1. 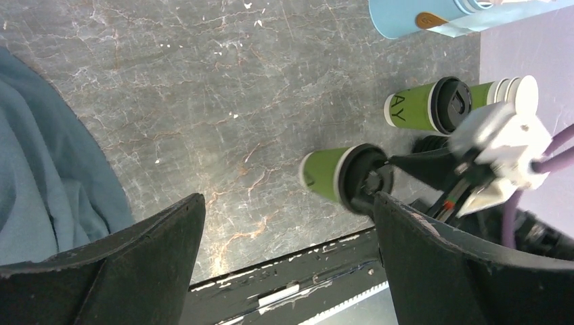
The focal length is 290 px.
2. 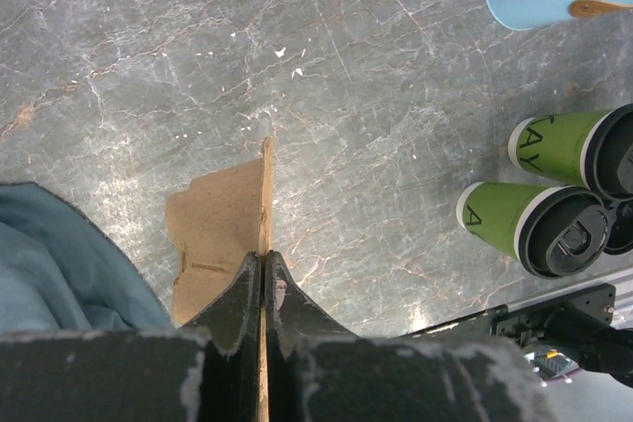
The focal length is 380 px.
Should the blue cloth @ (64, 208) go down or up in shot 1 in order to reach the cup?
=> Up
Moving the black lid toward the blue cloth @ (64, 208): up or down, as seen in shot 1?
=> Down
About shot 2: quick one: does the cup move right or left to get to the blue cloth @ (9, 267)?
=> Left
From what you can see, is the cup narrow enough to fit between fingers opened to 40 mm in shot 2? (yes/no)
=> No
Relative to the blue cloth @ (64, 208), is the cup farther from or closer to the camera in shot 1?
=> Farther
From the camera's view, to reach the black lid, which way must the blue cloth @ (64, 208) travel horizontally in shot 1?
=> Right
